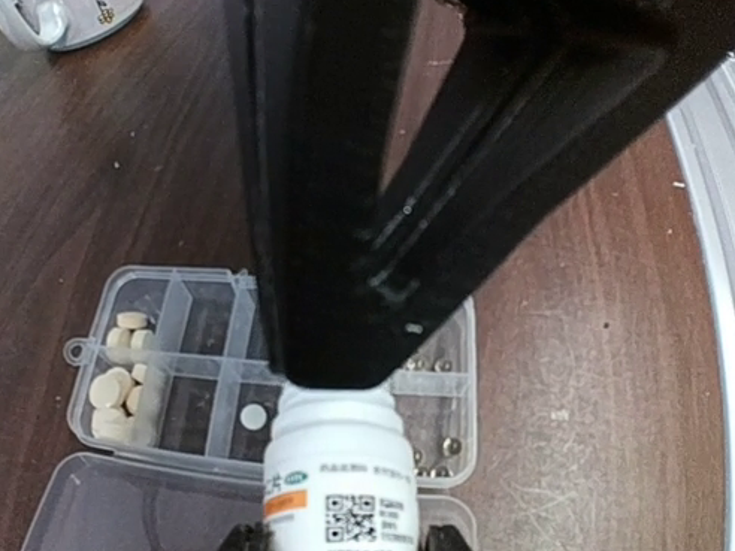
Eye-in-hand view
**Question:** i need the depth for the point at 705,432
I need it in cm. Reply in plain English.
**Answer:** Its depth is about 14.8 cm.

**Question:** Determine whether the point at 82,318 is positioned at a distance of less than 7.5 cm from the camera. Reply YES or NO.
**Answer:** NO.

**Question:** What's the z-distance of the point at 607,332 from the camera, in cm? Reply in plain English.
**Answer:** Around 17.0 cm.

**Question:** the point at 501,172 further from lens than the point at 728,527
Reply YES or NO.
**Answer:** NO.

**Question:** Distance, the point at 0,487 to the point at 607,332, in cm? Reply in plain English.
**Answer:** They're about 23.2 cm apart.

